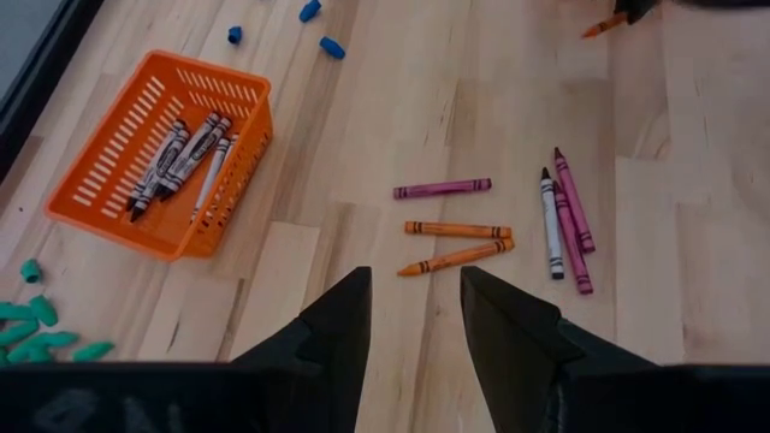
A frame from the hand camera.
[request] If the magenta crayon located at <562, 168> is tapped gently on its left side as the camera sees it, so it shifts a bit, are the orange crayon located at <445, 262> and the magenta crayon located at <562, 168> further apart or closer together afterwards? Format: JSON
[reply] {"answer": "further apart"}
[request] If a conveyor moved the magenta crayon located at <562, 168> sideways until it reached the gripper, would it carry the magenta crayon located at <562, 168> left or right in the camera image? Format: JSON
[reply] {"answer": "left"}
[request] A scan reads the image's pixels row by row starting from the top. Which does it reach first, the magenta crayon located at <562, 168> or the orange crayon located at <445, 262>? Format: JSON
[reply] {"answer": "the magenta crayon"}
